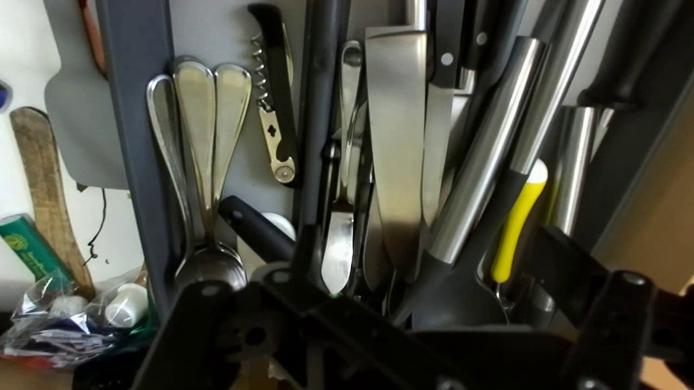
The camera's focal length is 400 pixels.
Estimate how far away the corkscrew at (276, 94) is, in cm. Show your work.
Physical size ≈ 2.3 cm
Opposite edges: (257, 96), (290, 93)
Apparent size = √((290 - 257)² + (96 - 93)²) = 33 px
Distance from the camera = focal length × physical size / apparent size = 400 × 2.3 / 33 = 27.9 cm
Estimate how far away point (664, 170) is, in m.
0.27
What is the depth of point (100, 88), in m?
0.26
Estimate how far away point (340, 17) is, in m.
0.24
